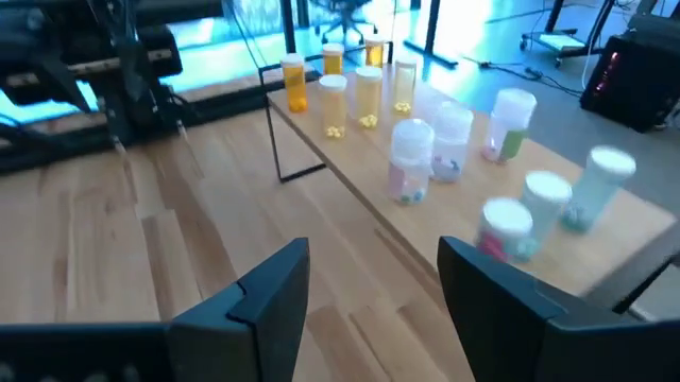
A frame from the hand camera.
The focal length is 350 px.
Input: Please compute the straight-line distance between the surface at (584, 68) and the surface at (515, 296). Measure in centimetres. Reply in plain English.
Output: About 362.9 centimeters, straight-line.
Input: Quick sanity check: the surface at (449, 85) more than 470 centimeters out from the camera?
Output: no
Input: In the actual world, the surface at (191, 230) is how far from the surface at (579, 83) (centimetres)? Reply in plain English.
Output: About 318.1 centimeters, straight-line.
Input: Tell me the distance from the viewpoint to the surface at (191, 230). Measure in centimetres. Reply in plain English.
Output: Depth: 46.2 centimeters.
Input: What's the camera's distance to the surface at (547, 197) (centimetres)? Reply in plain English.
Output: Maybe 20.2 centimeters.
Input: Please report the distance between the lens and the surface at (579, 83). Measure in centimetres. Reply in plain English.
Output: Looks like 271.2 centimeters.
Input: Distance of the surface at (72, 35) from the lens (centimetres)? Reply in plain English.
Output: Close to 40.0 centimeters.
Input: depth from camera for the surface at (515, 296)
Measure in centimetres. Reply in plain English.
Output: 6.7 centimeters, roughly.
